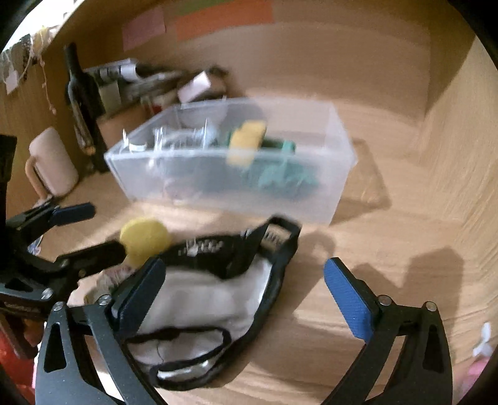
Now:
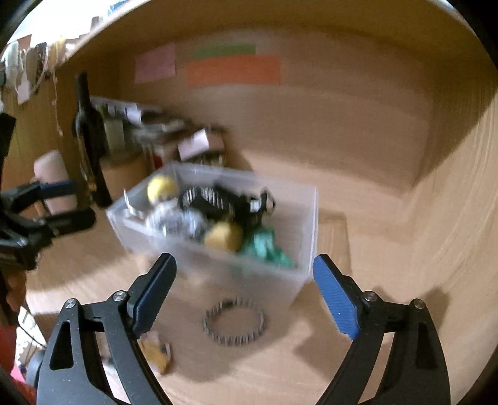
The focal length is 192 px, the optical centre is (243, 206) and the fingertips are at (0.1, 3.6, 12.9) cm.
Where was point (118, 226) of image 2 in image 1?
[118, 167]
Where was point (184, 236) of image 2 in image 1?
[194, 148]
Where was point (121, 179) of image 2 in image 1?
[119, 128]
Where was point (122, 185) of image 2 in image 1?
[120, 131]
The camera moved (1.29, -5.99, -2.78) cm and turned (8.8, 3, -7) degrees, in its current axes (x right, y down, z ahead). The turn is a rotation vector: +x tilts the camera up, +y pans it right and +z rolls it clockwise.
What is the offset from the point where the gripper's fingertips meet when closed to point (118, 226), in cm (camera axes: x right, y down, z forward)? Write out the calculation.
Match in image 1: (118, 167)
Lens distortion: too large to triangulate
Depth ≈ 20.8 cm
Right of the camera ≈ -15.9 cm
Down from the camera ≈ 2.6 cm
From the fingertips = (right, down, depth) - fingertips = (-15.9, 2.6, 20.8) - (0.1, 3.6, 12.9) = (-16.0, -1.0, 7.9) cm
Between the fingers? no
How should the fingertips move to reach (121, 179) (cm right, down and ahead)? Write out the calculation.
Match in image 1: (119, 128)
Lens distortion: too large to triangulate
Depth ≈ 27.5 cm
Right of the camera ≈ -20.4 cm
Down from the camera ≈ -4.4 cm
From the fingertips = (right, down, depth) - fingertips = (-20.4, -4.4, 27.5) - (0.1, 3.6, 12.9) = (-20.5, -8.0, 14.6) cm
Between the fingers? no
